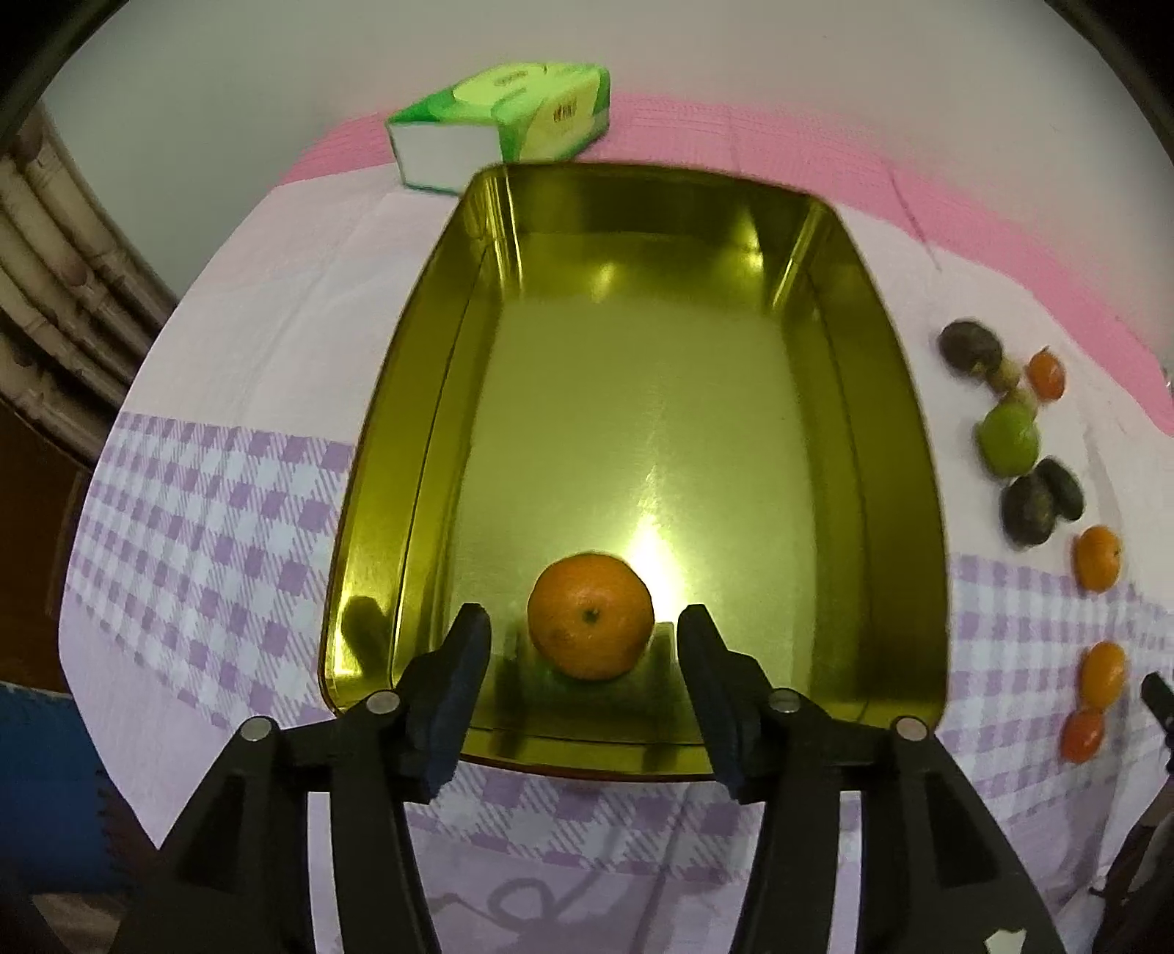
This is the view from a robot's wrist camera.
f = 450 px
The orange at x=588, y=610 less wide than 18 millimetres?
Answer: No.
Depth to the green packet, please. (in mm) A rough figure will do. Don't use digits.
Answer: Two hundred eleven millimetres.
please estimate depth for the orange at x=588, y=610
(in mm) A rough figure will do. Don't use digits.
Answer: One hundred twenty-one millimetres.
